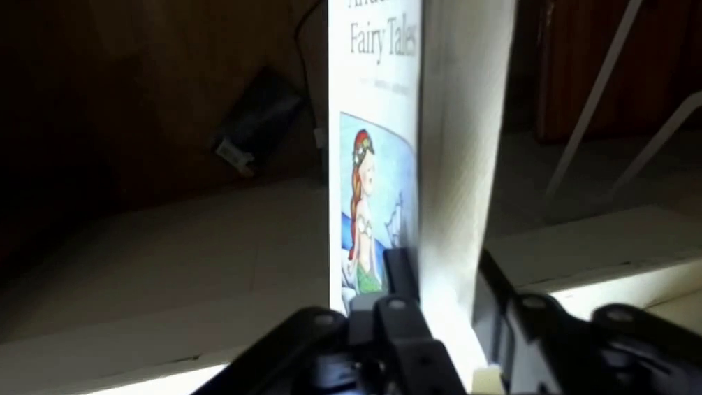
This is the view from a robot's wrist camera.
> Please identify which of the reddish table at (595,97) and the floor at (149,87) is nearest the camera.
For the reddish table at (595,97) versus the floor at (149,87), closer to the camera is the reddish table.
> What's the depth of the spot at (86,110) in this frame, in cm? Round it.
The estimated depth of the spot at (86,110) from the camera is 96 centimeters.
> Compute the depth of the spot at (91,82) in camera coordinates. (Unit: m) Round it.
The depth of the spot at (91,82) is 0.95 meters.
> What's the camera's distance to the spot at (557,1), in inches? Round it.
The spot at (557,1) has a depth from the camera of 19 inches.
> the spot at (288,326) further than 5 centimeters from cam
Yes.
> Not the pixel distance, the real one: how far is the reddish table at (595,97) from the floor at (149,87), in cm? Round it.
Going straight from the reddish table at (595,97) to the floor at (149,87) covers 77 centimeters.
